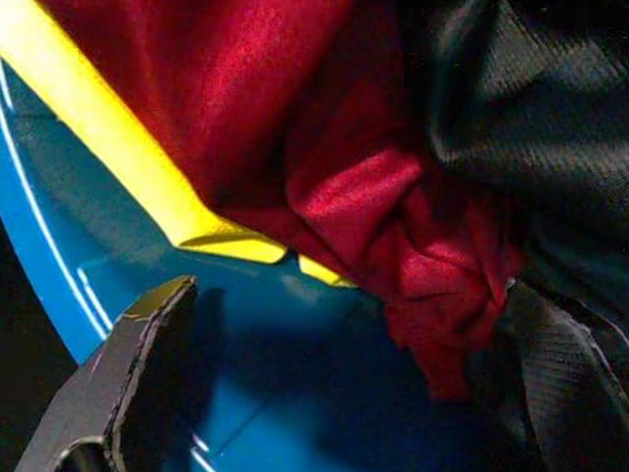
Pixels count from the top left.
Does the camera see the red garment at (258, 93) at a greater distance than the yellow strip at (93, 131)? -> No.
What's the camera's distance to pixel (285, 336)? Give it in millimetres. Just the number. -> 134
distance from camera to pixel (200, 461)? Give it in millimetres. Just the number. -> 105
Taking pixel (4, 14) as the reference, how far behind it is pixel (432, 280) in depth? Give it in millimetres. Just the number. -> 27
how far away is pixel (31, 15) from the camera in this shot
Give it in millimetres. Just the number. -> 108
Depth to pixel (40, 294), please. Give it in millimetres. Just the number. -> 110
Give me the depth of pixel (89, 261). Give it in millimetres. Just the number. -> 112
